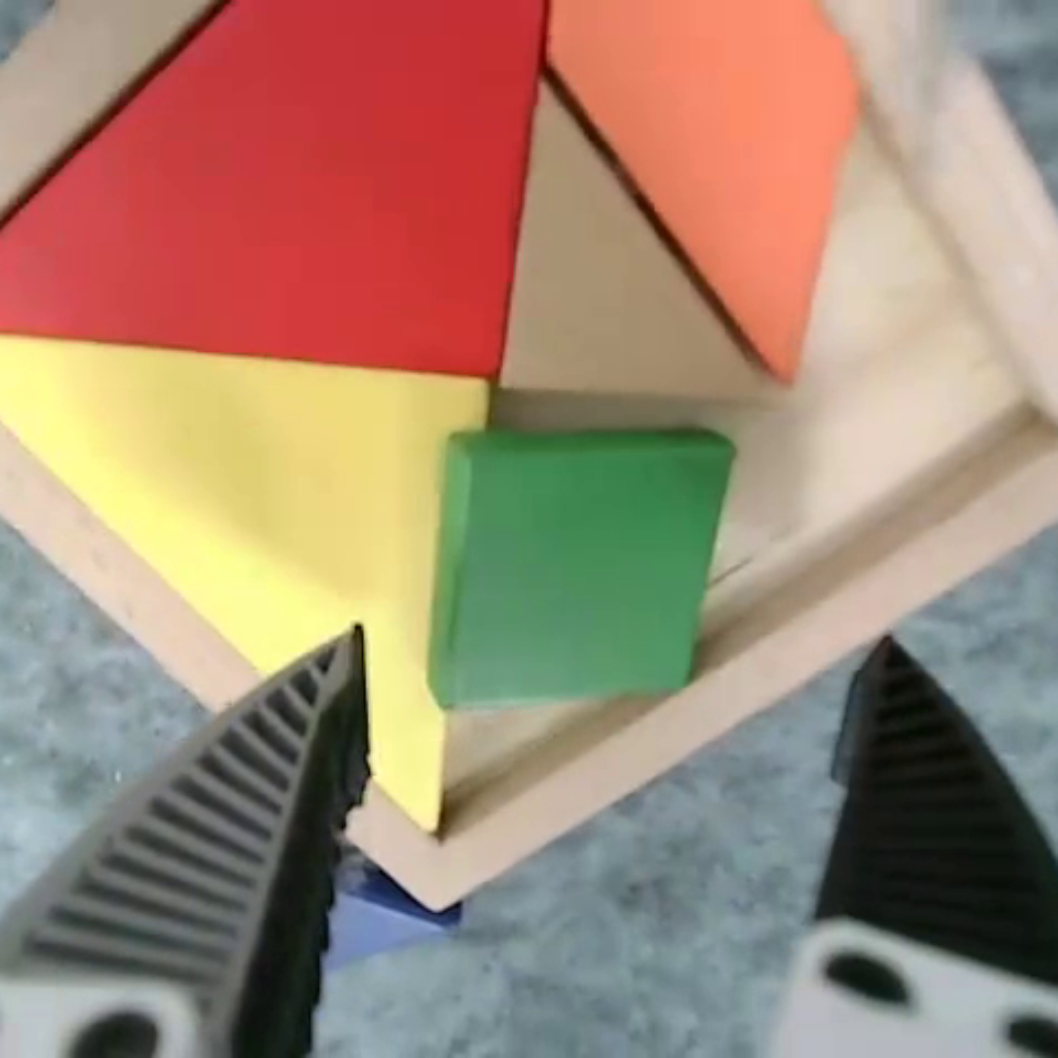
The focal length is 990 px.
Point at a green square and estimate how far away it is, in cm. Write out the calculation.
Pixel: (578, 563)
Edge pixels: (439, 569), (708, 569)
Span in pixels = 708 − 439 = 269 px
True span ≈ 3.5 cm
Distance = focal length × true span / span in pixels = 990 × 3.5 / 269 = 12.9 cm
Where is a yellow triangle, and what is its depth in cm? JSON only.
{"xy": [217, 474], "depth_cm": 12.8}
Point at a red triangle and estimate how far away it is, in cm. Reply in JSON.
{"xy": [305, 179], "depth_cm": 11.4}
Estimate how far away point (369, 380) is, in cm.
12.3
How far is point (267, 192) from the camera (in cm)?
11.5
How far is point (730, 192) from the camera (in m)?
0.12
